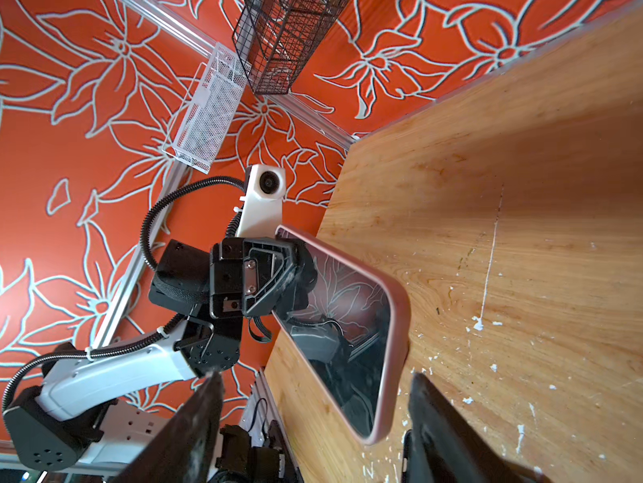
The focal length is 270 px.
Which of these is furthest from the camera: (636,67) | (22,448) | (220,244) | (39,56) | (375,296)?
(39,56)

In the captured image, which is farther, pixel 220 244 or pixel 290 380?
pixel 290 380

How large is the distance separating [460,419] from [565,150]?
1.181ft

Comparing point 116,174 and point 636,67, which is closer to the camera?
point 636,67

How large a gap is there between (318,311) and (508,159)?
350 mm

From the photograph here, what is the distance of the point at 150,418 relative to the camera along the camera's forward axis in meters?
0.45

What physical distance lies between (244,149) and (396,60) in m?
0.46

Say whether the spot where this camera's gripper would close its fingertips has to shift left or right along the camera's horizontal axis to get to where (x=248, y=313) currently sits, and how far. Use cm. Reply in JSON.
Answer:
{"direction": "left", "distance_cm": 6.1}

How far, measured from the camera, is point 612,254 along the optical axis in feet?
0.80

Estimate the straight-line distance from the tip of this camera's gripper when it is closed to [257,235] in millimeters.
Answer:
203

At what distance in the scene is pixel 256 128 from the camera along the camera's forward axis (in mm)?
790

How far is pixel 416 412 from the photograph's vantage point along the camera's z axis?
89mm

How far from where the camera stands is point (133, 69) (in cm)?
65.9

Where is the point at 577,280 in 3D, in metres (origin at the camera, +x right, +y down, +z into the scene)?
(0.238, 0.034, 0.257)

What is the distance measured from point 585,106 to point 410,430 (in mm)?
402

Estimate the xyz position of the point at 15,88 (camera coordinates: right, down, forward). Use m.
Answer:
(-0.679, -0.318, 0.575)

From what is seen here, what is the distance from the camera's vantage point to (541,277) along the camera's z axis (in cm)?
28.3

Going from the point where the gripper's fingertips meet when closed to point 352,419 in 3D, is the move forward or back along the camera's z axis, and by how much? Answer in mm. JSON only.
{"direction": "forward", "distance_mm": 36}

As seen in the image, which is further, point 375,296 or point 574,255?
point 574,255

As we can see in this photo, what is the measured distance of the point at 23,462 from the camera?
31.7 cm

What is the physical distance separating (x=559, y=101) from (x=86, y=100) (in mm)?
917

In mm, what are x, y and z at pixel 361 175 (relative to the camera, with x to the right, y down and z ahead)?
(106, -167, 722)

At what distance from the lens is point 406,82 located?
1.883 feet

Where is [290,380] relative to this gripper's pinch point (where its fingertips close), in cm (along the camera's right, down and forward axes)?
(-7.3, 26.0, 55.6)

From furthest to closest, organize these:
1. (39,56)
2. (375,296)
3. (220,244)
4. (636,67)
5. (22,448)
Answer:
(39,56)
(22,448)
(636,67)
(220,244)
(375,296)

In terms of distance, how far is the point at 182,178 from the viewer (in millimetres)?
715

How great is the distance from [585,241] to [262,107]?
2.555 feet
